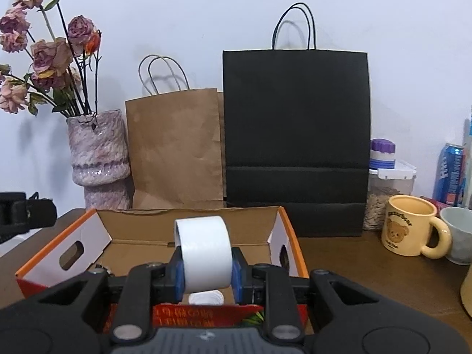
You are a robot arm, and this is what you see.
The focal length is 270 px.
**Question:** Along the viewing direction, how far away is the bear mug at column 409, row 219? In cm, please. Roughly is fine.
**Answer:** 34 cm

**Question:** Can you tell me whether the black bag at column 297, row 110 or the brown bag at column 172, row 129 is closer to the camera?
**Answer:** The black bag

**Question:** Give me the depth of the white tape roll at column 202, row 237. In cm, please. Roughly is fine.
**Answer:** 13 cm

